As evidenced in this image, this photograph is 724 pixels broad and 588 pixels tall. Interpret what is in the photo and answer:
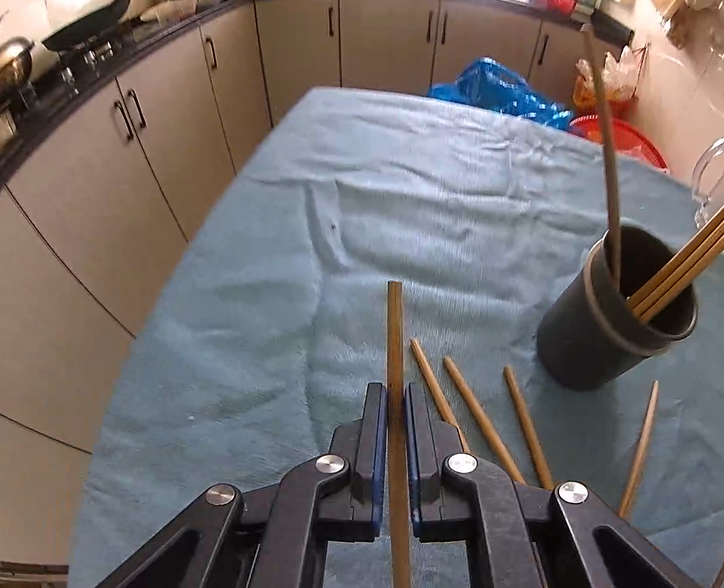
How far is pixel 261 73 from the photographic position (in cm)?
129.5

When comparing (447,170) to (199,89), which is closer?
(447,170)

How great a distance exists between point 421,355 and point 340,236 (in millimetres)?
126

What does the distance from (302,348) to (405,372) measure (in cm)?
7.3

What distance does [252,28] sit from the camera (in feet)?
3.573

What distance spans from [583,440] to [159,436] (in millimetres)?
298

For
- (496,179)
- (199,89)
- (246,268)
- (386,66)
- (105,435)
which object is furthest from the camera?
(386,66)

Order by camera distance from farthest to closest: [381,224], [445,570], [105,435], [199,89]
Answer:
1. [199,89]
2. [381,224]
3. [105,435]
4. [445,570]

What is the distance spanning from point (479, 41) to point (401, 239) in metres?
1.182

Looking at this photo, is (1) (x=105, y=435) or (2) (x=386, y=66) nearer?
(1) (x=105, y=435)

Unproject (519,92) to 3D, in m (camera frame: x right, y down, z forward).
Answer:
(0.335, -0.449, 0.637)

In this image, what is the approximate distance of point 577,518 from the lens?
4.9cm

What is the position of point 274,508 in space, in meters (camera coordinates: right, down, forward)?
(-0.019, 0.043, 0.061)

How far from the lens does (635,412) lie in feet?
0.676

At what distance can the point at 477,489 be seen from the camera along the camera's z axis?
0.210 feet

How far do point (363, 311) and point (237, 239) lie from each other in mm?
134

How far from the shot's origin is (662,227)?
318 mm

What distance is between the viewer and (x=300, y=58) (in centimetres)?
122.4

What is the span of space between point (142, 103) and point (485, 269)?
99.2 centimetres

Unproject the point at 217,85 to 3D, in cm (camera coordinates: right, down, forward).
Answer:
(-53.5, -74.1, 104.1)

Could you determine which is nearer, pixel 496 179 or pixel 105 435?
pixel 105 435

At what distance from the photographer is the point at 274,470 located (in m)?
0.198

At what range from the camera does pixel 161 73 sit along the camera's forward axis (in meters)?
0.762
